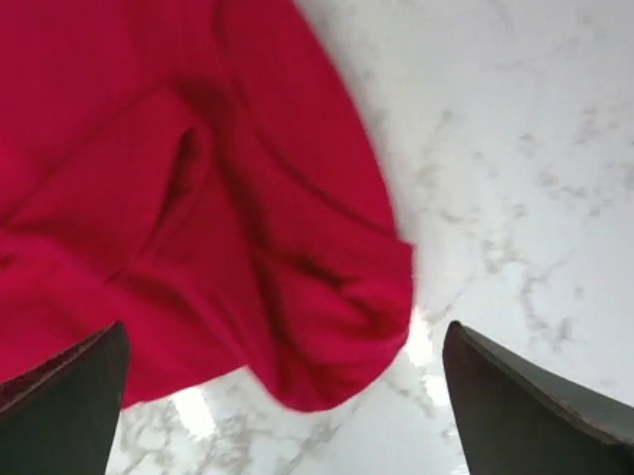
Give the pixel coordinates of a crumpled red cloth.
(x=51, y=131)
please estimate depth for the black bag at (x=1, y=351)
I can't see the black bag here.
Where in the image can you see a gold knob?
I can't spot any gold knob.
